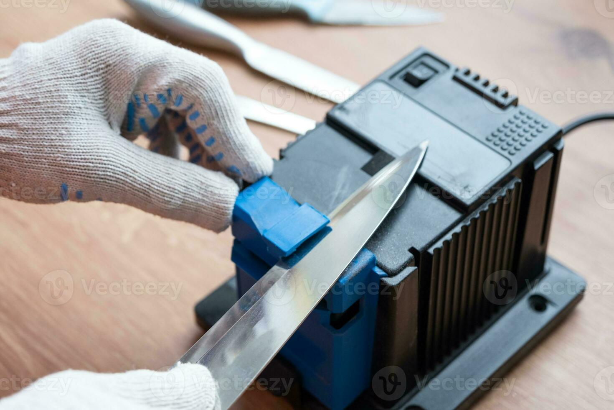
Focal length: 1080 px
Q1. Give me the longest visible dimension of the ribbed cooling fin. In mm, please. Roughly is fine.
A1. Approximately 113 millimeters.

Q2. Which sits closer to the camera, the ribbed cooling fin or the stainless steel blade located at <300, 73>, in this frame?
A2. The ribbed cooling fin.

